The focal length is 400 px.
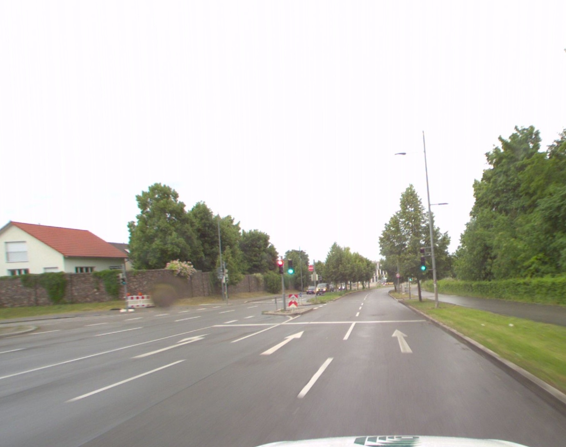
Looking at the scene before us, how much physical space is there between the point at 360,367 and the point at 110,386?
389 centimetres

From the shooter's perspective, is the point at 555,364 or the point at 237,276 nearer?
the point at 555,364

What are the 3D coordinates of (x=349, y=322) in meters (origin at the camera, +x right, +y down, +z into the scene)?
(2.60, 3.79, 15.07)

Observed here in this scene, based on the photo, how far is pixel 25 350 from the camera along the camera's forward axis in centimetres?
1189

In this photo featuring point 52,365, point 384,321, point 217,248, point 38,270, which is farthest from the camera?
point 217,248

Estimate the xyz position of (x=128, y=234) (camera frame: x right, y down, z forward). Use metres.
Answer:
(-18.12, 1.82, 55.76)

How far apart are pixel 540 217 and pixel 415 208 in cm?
1006

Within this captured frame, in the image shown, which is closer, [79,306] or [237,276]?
[79,306]

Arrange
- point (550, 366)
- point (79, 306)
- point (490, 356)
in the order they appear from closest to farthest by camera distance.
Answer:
point (550, 366), point (490, 356), point (79, 306)

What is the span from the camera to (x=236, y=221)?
7751 cm

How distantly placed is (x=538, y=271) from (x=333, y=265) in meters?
39.8

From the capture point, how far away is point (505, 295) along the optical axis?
76.5 ft

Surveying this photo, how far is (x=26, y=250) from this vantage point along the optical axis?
5043 centimetres

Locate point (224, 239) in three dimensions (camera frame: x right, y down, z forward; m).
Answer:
(-7.48, 2.37, 60.37)

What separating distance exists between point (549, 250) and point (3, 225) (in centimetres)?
5326

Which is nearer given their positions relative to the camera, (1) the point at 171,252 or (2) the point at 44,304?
(2) the point at 44,304

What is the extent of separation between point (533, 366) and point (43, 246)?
52953 mm

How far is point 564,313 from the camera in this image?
11.0m

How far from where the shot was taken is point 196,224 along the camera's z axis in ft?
194

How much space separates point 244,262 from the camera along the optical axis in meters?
75.2

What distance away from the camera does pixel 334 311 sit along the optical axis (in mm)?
21452

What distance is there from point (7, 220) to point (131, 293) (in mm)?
18884

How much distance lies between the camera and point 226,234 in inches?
2394
